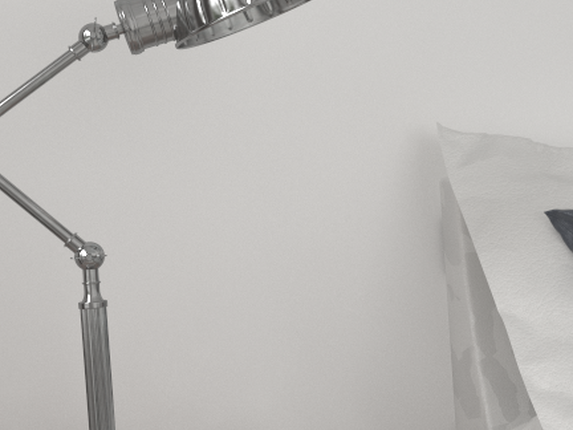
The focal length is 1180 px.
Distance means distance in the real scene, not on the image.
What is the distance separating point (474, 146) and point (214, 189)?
432 millimetres

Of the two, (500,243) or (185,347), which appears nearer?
(500,243)

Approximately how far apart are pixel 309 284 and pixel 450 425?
1.17 ft

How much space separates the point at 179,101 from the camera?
76.1 inches

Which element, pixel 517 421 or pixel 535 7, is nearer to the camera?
pixel 517 421

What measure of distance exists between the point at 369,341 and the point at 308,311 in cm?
12

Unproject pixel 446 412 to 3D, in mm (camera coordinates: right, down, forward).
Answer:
(279, 344, 2040)

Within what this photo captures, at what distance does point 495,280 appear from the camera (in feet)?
5.66

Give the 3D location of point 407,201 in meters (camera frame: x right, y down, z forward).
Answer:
(0.21, -0.02, 2.02)

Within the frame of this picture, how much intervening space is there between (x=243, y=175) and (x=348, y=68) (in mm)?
257

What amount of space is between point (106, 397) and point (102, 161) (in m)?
0.57

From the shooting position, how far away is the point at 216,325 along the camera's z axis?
6.40ft

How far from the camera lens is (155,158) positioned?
6.32 ft

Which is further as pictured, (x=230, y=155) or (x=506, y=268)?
(x=230, y=155)

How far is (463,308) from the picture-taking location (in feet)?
6.39

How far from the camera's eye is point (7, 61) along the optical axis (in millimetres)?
1876

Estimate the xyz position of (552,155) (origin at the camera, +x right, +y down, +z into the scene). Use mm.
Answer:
(430, -96, 1874)

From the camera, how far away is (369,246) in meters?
2.01

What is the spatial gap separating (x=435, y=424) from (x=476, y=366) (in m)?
0.18

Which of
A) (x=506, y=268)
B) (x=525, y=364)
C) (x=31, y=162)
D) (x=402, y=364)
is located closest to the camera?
(x=525, y=364)

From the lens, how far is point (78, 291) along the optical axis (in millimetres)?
1903

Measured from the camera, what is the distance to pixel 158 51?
1.93 metres

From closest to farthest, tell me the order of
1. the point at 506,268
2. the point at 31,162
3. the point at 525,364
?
the point at 525,364, the point at 506,268, the point at 31,162
